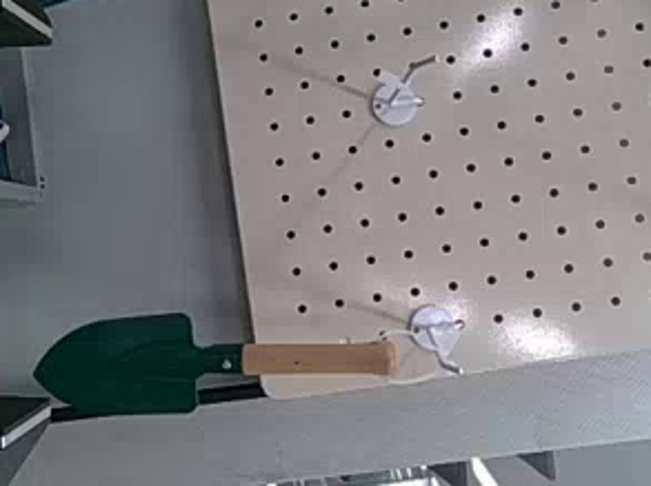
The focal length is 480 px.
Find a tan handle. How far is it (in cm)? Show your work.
Location: (269, 358)
Endpoints: (243, 358), (396, 358)
Apparent span = 396 - 243 = 153 px
Actual span: about 9.0 cm
Depth = focal length * actual span / apparent span = 480 * 9.0 / 153 = 28.2 cm
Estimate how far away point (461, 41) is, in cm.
37.4
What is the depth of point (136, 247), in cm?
41.4
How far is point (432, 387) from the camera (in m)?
0.387
